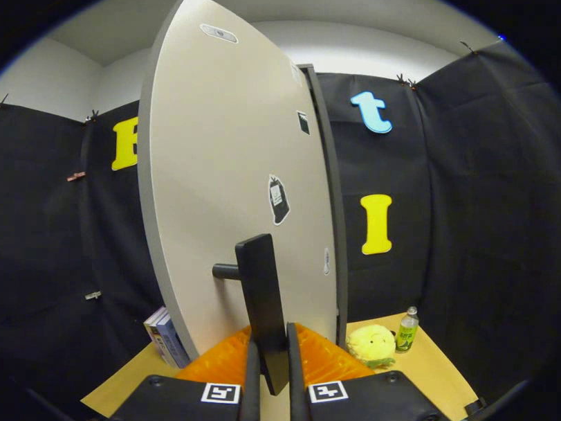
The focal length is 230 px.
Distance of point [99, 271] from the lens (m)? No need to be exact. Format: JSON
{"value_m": 0.79}

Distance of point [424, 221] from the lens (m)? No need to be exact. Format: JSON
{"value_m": 0.93}

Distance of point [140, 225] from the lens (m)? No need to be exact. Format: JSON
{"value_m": 0.84}

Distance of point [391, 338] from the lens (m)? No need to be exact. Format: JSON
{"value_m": 0.49}

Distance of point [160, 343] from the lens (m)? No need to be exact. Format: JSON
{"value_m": 0.52}

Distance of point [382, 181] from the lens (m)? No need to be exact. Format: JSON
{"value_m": 0.92}

